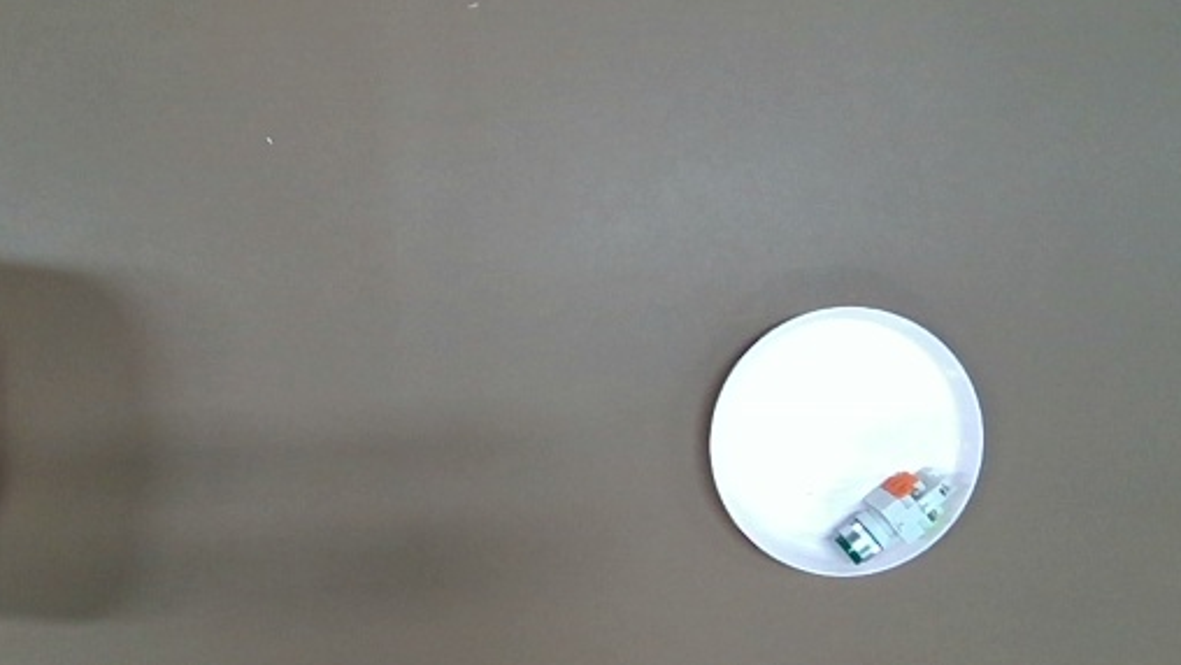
**Question:** Estimate the camera's range to the white plate @ column 847, row 398. [m]
**Answer:** around 0.618 metres

**Question:** Estimate the white plate @ column 847, row 398's real width, not how big it looks in the image. [m]
**Answer:** around 0.185 metres

